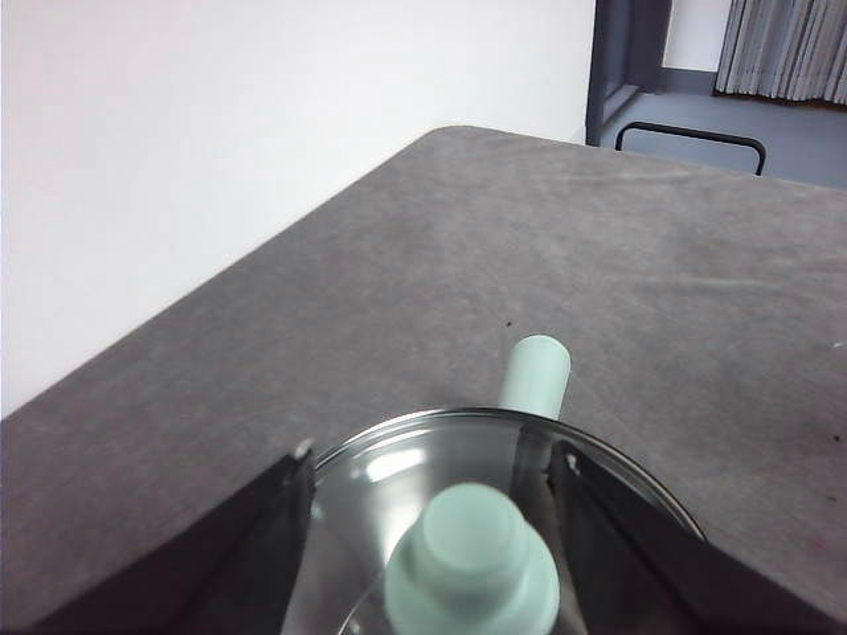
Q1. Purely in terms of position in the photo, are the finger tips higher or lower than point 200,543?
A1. higher

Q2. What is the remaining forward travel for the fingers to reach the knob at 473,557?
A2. 21 mm

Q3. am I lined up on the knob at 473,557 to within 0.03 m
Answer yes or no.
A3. no

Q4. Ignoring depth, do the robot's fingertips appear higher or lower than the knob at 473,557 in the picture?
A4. higher

